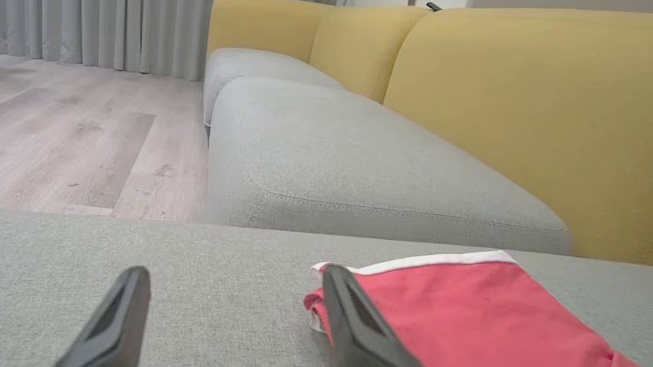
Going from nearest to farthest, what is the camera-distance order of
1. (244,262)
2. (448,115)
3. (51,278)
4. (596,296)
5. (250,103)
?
(51,278), (244,262), (596,296), (250,103), (448,115)

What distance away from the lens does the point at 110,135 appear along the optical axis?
1.745 meters

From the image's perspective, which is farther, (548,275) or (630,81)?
(630,81)

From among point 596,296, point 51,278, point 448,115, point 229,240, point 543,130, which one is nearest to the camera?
point 51,278

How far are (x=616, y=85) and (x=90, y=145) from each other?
1568 mm

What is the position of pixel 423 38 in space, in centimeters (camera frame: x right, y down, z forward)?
(29.3, -44.9, 153.0)

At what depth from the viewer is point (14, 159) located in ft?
4.241

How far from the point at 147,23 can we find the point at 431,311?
359.4 centimetres

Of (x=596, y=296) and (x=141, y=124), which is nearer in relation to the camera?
(x=596, y=296)

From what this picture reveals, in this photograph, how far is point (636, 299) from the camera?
17.12 inches

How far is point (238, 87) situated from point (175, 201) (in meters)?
0.402

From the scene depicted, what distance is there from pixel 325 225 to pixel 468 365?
41.8 cm

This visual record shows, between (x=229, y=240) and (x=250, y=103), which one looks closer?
(x=229, y=240)

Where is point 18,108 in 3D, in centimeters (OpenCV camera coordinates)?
(-140.7, -36.5, 182.2)

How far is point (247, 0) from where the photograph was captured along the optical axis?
2807 millimetres

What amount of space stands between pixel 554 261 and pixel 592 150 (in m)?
0.422

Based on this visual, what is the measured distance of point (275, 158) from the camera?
71.1cm

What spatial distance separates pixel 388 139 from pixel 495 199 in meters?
0.251

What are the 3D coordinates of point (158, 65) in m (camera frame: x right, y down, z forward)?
(-1.319, -0.947, 3.408)

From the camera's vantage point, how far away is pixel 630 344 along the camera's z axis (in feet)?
1.116

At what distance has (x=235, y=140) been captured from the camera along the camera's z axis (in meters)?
0.873

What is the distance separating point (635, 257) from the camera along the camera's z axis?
74.9 centimetres

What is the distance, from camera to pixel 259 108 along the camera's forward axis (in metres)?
1.033
